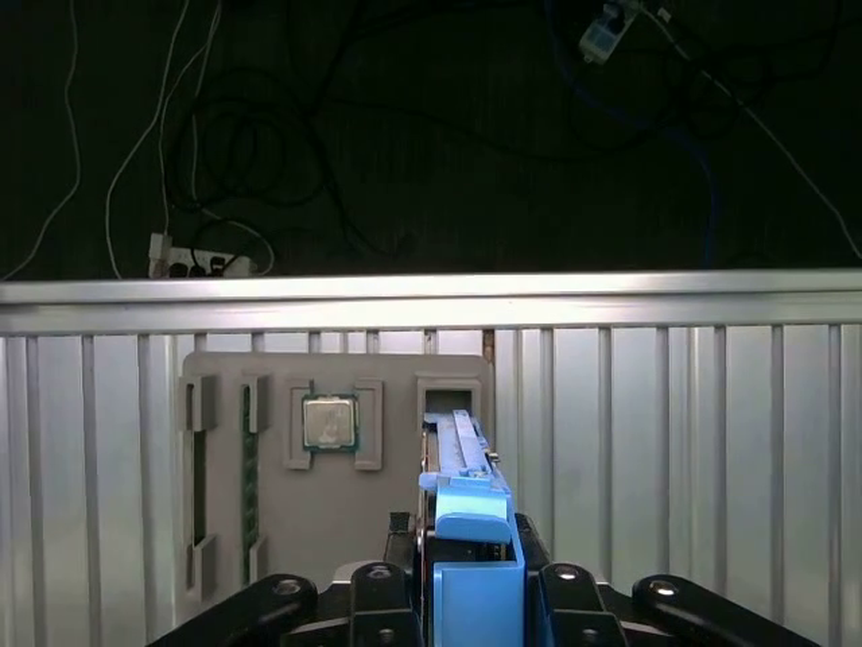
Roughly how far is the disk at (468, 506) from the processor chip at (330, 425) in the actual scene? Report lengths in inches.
Taking depth into account, the disk and the processor chip are 9.0 in apart.

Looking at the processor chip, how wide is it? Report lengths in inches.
In reality, the processor chip is 1.4 in wide.

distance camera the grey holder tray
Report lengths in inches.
The grey holder tray is at a depth of 14.2 in.

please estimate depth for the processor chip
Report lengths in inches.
The range from the camera to the processor chip is 13.7 in.

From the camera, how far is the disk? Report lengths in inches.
The depth at the disk is 5.2 in.

